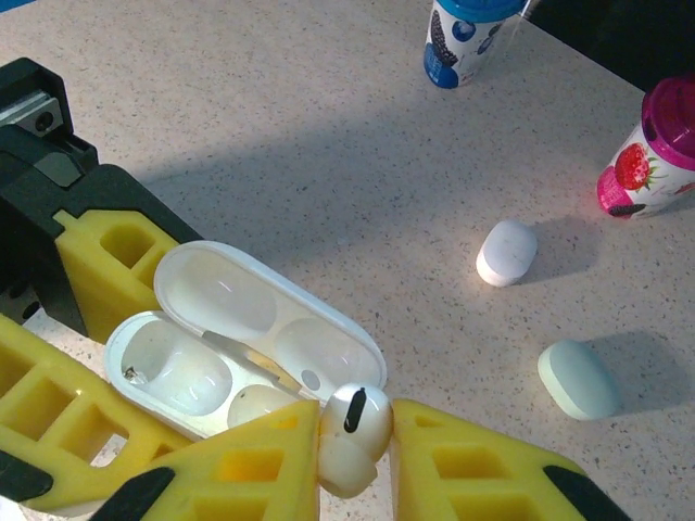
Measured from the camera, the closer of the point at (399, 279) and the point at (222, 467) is the point at (222, 467).
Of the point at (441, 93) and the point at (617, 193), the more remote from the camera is the point at (441, 93).
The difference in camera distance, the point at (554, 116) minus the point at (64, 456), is 38.5 cm.
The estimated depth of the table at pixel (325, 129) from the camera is 42.7 cm.
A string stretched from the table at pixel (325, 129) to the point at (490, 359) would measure 26.7 cm.
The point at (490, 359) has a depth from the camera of 33.1 cm.
